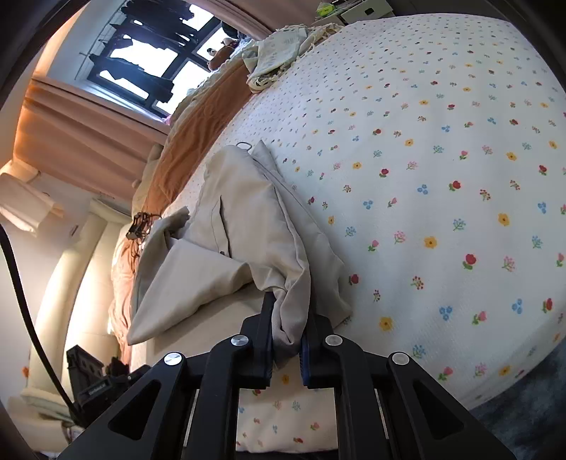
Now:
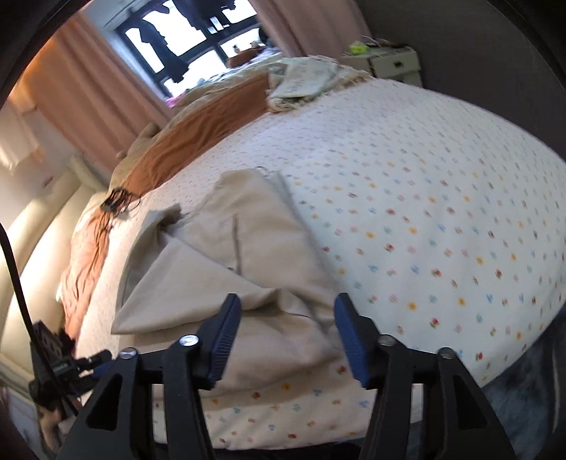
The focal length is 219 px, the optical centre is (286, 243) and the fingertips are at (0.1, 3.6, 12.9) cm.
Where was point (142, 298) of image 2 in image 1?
[150, 304]
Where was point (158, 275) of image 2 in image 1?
[163, 278]
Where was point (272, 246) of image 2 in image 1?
[247, 215]
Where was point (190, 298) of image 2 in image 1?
[186, 292]
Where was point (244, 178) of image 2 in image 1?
[221, 158]
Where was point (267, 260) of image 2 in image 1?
[247, 233]
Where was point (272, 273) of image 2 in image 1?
[250, 245]
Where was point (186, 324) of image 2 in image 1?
[183, 322]
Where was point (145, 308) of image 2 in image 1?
[152, 313]
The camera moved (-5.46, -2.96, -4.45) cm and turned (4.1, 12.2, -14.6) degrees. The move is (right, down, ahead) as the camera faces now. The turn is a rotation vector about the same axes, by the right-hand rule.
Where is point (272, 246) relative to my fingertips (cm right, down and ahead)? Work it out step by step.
In image 1: (247, 215)
Lens distortion: small
Without the rotation = (247, 215) rotated by (-4.1, -12.2, 14.6) degrees = (204, 214)
Shift in x = 204 - 272 = -68 px
Pixels from centre = 204 - 286 = -82 px
Depth = (focal length * move right - pixels from centre * move ahead) / shift = (219 * (-5.46) - (-82) * (-4.45)) / (-68) = (-1195.74 - 364.9) / (-68) = -1560.64 / (-68) = 23.0 cm
Right of the camera = (x - centre x) * depth / focal length = (272 - 286) * 23.0 / 219 = -1.5 cm
Down from the camera = (y - centre y) * depth / focal length = (246 - 243) * 23.0 / 219 = 0.3 cm
From the fingertips = (right, down, depth) - fingertips = (-1.5, 0.3, 23.0) - (0.1, 3.6, 12.9) = (-1.6, -3.3, 10.1) cm
Would the fingertips close on that exact spot? no
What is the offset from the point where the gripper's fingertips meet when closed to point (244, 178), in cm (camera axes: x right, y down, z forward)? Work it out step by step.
In image 1: (221, 158)
Lens distortion: small
Without the rotation = (221, 158) rotated by (-4.1, -12.2, 14.6) degrees = (193, 149)
Shift in x = 193 - 244 = -51 px
Pixels from centre = 193 - 286 = -93 px
Depth = (focal length * move right - pixels from centre * move ahead) / shift = (219 * (-5.46) - (-93) * (-4.45)) / (-51) = (-1195.74 - 413.85) / (-51) = -1609.59 / (-51) = 31.6 cm
Right of the camera ≈ -6.2 cm
Down from the camera ≈ -9.7 cm
From the fingertips = (right, down, depth) - fingertips = (-6.2, -9.7, 31.6) - (0.1, 3.6, 12.9) = (-6.3, -13.3, 18.7) cm
Would the fingertips close on that exact spot? no
